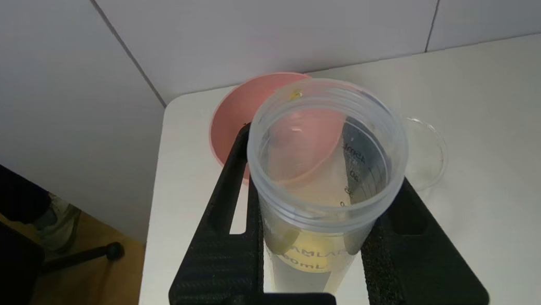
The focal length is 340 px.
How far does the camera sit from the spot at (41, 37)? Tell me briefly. The depth is 40.4 cm.
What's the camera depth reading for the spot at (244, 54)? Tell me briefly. It's about 45.4 cm away.
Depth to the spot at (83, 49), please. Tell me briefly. The depth is 42.6 cm.
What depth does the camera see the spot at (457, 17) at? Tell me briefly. I'd estimate 42.5 cm.
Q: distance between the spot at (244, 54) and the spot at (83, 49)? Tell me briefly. They're about 20.6 cm apart.
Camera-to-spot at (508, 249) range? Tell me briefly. 33.0 cm.
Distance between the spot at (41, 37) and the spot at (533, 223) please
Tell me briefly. Best guess: 59.2 cm.
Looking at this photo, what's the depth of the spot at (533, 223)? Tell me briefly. I'd say 33.7 cm.
